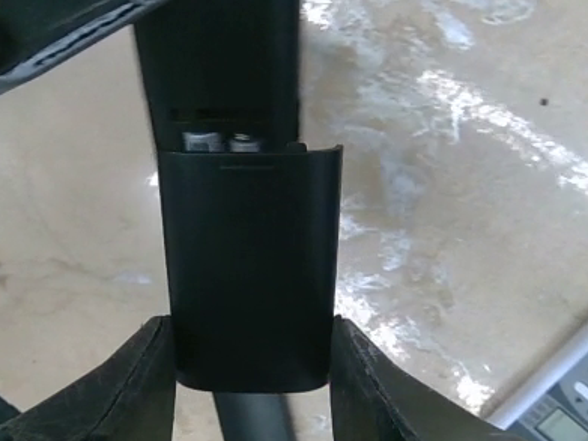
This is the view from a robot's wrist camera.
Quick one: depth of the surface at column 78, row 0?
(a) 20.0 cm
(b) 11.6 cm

b

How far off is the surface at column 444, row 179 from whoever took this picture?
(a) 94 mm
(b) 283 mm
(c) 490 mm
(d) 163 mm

b

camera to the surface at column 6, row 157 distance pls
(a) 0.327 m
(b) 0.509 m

a

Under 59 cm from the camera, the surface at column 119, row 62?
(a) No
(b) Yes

b

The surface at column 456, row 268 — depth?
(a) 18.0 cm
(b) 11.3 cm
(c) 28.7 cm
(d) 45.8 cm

c

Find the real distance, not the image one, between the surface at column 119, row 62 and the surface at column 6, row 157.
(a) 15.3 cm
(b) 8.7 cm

b

